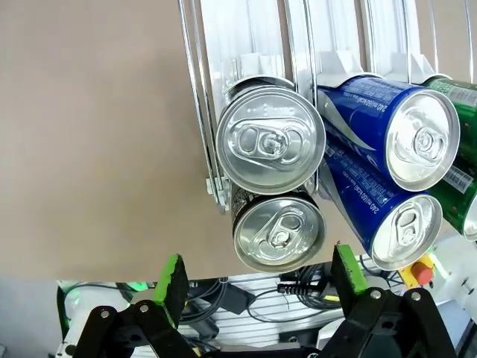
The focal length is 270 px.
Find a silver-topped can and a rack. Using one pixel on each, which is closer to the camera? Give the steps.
Silver-topped can: pixel (270, 130), depth ≈ 12.1 cm
Rack: pixel (303, 41), depth ≈ 20.7 cm
Depths: 12.1 < 20.7
Closer: silver-topped can
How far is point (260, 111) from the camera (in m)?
0.119
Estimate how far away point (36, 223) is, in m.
0.283
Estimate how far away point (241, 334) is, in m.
0.593
